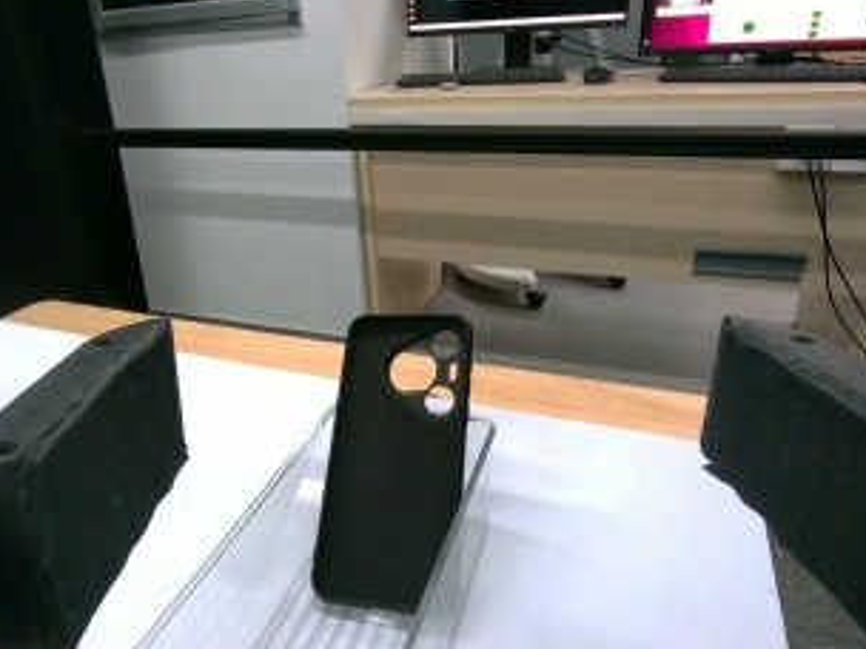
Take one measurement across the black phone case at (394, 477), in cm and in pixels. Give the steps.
Actual span ~ 16.3 cm
Edge pixels: (375, 605), (419, 316)
Apparent span = sqrt((419 - 375)**2 + (605 - 316)**2) = 292 px
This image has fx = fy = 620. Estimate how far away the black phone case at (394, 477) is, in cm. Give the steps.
Distance from the camera = focal length * actual span / apparent span = 620 * 16.3 / 292 = 34.6 cm
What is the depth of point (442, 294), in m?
2.217
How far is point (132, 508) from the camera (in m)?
0.082
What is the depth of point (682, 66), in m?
1.532
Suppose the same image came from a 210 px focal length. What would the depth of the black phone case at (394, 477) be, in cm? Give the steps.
Distance from the camera = focal length * actual span / apparent span = 210 * 16.3 / 292 = 11.7 cm
